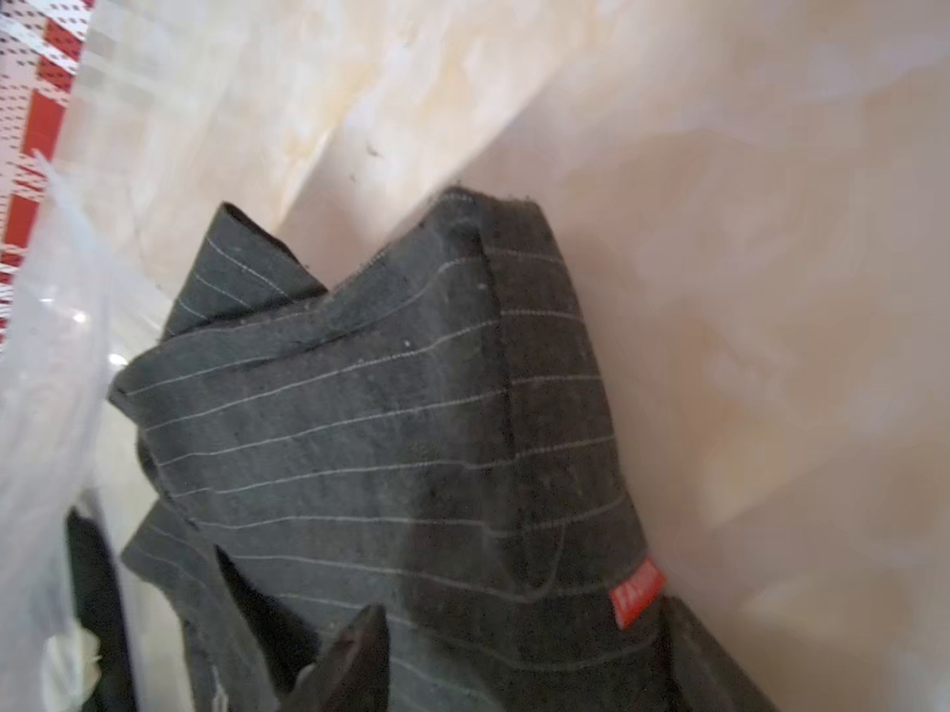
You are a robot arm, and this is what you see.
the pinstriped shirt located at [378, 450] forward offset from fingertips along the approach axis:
0.03 metres.
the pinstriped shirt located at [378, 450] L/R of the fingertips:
Left.
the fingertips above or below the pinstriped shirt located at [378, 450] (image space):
Below.
